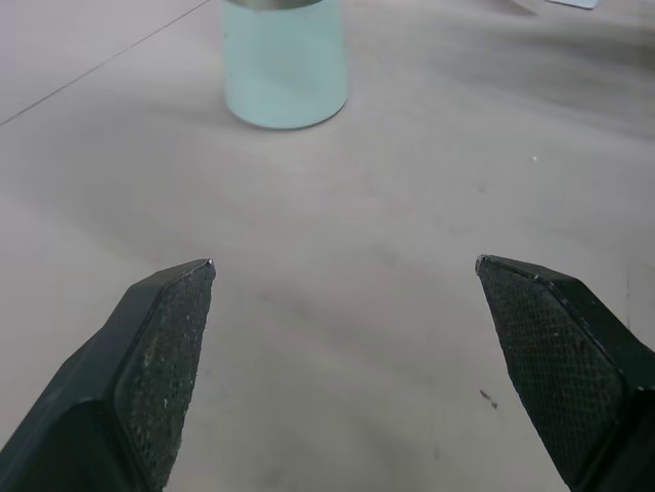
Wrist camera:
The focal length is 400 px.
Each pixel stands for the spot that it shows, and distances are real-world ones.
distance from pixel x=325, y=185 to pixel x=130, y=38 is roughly 24.0 cm
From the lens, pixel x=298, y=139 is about 24.3 cm away.
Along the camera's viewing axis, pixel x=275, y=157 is 23.2 cm out.
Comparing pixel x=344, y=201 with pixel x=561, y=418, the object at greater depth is pixel x=344, y=201.
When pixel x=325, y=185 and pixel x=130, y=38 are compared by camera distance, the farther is pixel x=130, y=38.
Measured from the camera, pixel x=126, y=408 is 5.7 cm away.
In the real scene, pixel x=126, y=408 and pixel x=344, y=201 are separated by 16.2 cm, point to point.
